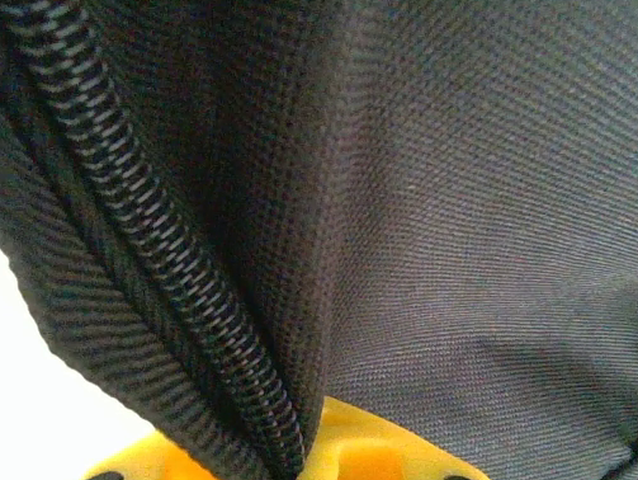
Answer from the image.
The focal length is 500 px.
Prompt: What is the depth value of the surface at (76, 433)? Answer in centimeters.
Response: 18.4 centimeters

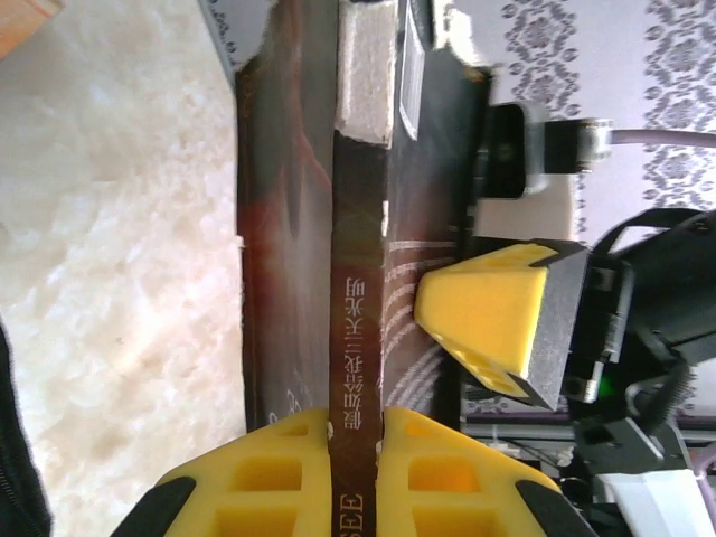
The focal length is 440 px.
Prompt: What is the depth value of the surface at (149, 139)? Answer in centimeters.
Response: 39.2 centimeters

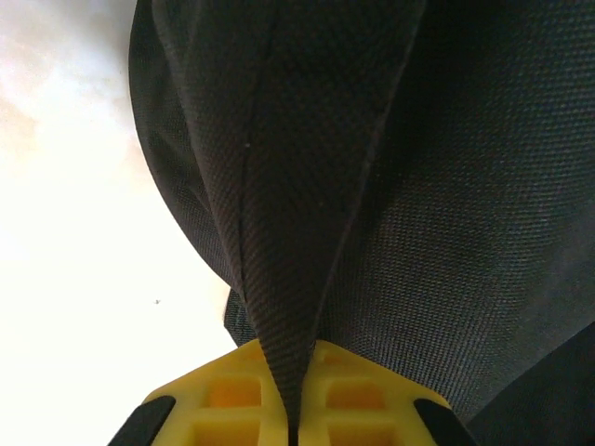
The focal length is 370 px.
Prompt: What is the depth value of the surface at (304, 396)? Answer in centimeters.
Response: 6.4 centimeters

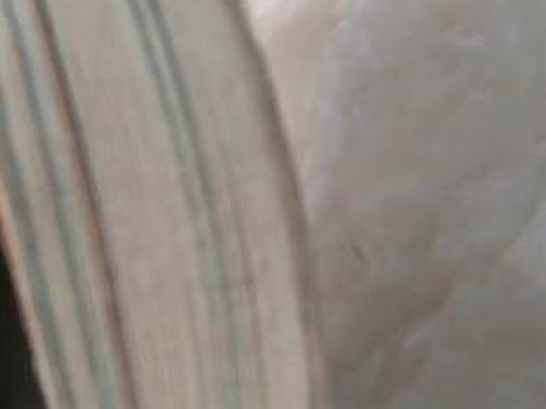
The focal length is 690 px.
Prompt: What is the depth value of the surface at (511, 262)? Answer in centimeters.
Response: 24.5 centimeters

